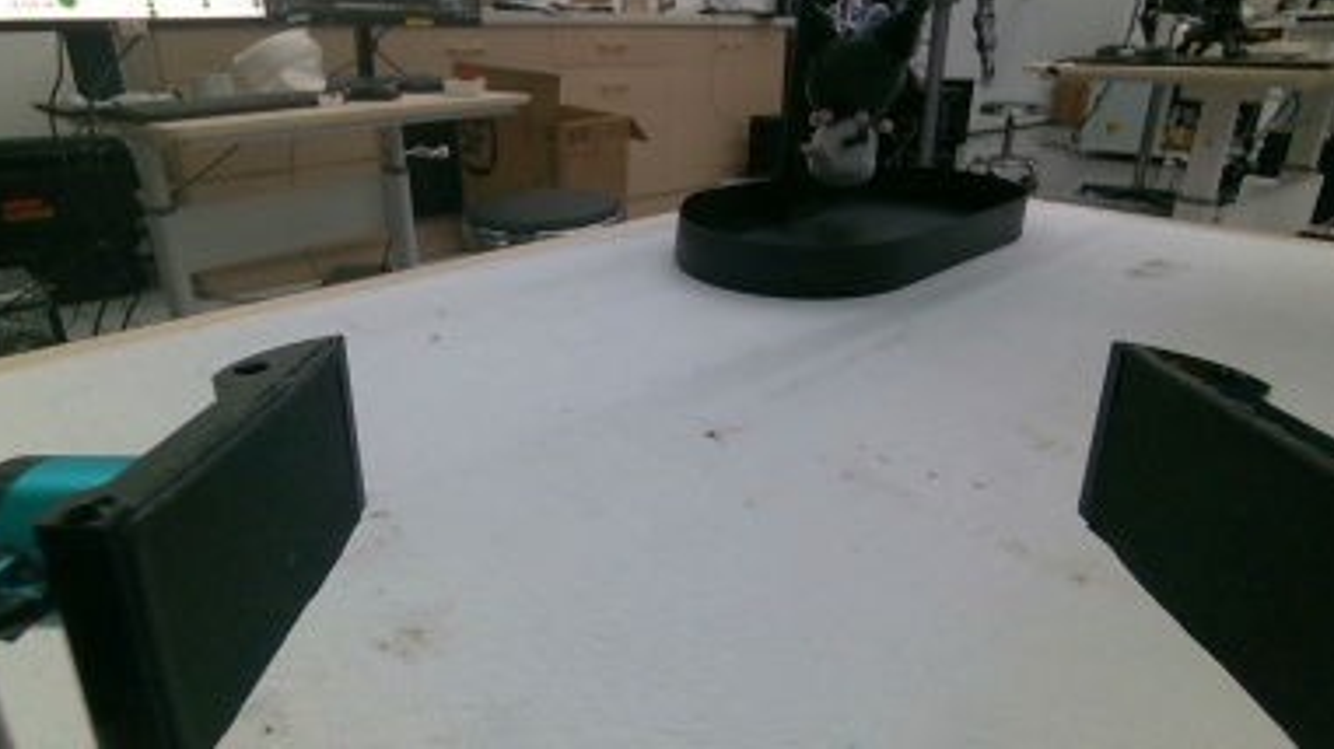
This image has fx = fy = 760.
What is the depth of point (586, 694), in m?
0.169
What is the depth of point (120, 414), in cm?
29.5
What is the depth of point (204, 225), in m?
1.901
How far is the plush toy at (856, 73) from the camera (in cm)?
51.4
